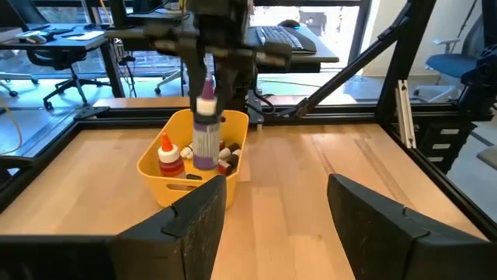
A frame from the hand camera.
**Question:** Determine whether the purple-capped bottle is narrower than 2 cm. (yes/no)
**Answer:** No

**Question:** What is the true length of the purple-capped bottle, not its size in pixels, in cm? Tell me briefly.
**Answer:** Probably 12.0 cm.

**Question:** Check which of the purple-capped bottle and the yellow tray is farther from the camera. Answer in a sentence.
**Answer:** The yellow tray is more distant.

